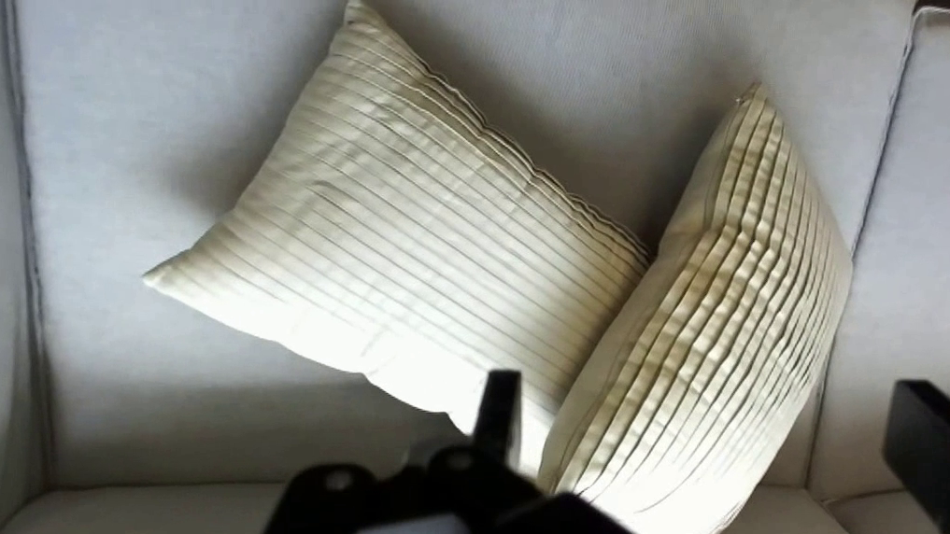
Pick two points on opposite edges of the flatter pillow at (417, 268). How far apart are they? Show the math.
Actual size: about 24.5 cm
Opposite edges: (343, 369), (512, 142)
Size in the image = sqrt((512 - 343)^2 + (369 - 142)^2) = 283 px
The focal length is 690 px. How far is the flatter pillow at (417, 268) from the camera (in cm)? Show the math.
Depth = focal length * actual size / size in the image = 690 * 24.5 / 283 = 59.7 cm
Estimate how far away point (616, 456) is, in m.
0.545
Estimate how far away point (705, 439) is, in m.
0.572
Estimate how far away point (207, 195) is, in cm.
62.5
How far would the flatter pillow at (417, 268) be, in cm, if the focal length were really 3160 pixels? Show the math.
Depth = focal length * actual size / size in the image = 3160 * 24.5 / 283 = 273.6 cm
